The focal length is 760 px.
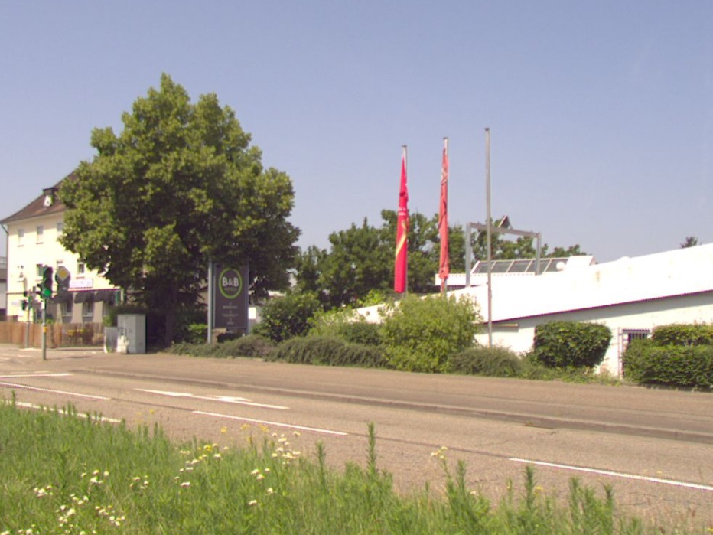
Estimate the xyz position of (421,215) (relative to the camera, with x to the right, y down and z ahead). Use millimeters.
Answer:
(4343, -3440, 52832)

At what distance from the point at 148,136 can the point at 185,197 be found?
2.55m

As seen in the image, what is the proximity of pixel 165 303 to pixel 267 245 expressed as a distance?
4840 millimetres

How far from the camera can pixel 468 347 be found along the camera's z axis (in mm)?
20149

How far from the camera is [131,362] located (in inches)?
974

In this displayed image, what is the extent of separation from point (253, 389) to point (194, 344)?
1184cm

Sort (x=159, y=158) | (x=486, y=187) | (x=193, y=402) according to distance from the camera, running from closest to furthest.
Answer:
(x=193, y=402) < (x=486, y=187) < (x=159, y=158)

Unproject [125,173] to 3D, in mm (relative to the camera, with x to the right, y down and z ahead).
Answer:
(-8420, -3337, 27099)

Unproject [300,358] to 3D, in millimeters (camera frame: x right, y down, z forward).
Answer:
(-1764, 2723, 23414)

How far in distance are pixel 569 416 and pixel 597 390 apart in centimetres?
405

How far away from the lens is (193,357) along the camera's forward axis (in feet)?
87.9

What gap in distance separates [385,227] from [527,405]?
4034 centimetres

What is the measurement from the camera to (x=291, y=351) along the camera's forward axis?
23.7m

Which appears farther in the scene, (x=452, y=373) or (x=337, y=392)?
(x=452, y=373)

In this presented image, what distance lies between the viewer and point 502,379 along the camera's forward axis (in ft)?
60.1

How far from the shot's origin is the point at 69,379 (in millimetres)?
19462

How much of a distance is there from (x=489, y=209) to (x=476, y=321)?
301 cm

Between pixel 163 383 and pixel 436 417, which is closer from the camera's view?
pixel 436 417

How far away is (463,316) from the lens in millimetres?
20158

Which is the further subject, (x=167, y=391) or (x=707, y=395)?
(x=167, y=391)

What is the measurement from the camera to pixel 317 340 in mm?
23019

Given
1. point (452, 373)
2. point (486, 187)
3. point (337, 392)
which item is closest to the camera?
point (337, 392)

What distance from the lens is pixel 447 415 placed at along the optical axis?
13227 mm
